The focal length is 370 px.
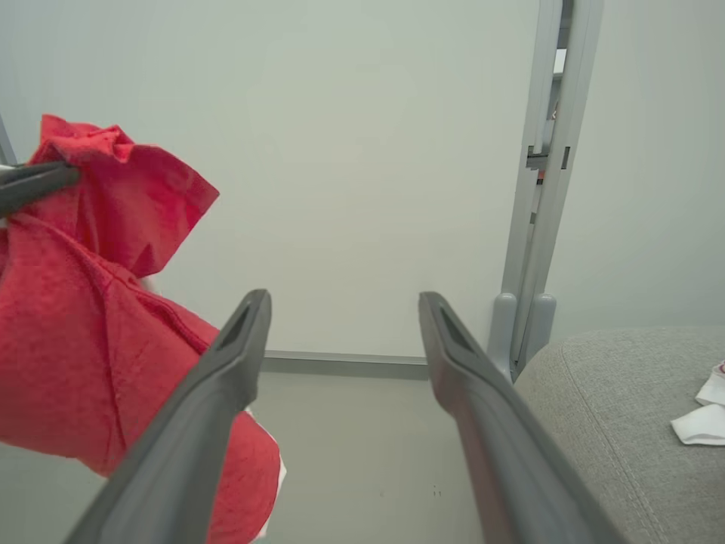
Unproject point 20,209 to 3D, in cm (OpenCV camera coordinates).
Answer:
(-12.7, -2.3, 12.5)

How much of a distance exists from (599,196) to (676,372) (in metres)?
0.352

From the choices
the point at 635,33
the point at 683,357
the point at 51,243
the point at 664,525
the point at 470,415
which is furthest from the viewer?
the point at 635,33

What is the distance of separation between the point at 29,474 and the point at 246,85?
0.775 metres

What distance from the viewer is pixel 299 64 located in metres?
0.546

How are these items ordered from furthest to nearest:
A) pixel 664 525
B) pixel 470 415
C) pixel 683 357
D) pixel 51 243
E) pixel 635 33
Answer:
pixel 635 33 > pixel 683 357 > pixel 664 525 > pixel 51 243 > pixel 470 415

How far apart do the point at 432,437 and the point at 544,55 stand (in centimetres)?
62.7

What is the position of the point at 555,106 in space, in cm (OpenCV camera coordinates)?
(28.1, -24.1, 55.8)

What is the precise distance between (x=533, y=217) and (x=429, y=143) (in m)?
0.213

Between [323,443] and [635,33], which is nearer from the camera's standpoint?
[635,33]

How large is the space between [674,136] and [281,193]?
1.958 ft

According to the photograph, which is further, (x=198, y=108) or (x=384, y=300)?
(x=384, y=300)

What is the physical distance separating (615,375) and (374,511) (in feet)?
1.291

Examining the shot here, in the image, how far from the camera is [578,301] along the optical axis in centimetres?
67.5

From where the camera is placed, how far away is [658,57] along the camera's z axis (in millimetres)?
512

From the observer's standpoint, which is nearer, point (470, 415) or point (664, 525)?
point (470, 415)

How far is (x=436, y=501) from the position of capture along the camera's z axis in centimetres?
56.4

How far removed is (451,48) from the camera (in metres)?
0.528

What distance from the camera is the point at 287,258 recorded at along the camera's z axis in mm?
686

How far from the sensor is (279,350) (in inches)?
30.85

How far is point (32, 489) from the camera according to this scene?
1.865 feet

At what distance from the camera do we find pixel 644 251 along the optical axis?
2.056 feet

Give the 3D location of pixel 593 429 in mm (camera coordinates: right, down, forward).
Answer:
(187, 128, 311)
